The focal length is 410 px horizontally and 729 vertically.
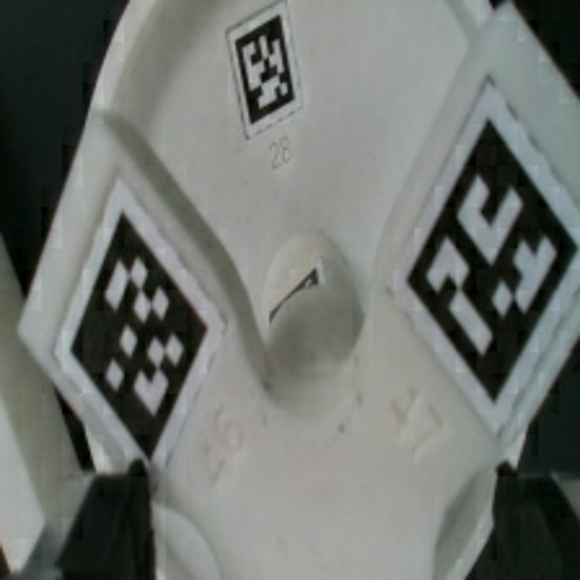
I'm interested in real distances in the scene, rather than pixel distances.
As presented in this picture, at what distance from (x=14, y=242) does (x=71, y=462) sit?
62 millimetres

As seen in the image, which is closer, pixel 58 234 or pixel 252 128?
pixel 58 234

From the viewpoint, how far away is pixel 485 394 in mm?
63

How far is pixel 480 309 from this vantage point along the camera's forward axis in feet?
0.205

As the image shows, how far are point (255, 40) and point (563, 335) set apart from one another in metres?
0.134

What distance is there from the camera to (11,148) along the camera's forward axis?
6.91 inches

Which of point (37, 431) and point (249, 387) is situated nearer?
point (249, 387)

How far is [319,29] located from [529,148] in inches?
4.85

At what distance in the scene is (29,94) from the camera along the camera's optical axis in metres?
0.173

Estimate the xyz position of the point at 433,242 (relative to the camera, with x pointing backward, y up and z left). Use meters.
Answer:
(-0.062, 0.004, -0.021)

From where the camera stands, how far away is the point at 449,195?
0.201ft

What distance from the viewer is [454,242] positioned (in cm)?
6.2

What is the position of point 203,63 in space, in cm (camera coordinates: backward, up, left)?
(-17.1, 5.2, 3.8)

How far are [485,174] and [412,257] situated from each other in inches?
0.49

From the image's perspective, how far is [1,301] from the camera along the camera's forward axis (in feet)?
0.568

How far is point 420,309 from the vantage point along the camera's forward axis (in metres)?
0.063

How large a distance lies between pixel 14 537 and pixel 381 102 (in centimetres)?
18.5

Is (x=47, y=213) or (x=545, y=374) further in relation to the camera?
(x=47, y=213)

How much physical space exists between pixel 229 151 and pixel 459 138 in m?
0.129

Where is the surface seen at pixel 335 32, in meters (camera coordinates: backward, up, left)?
(-0.172, 0.060, -0.017)

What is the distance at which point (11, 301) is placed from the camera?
0.178 m
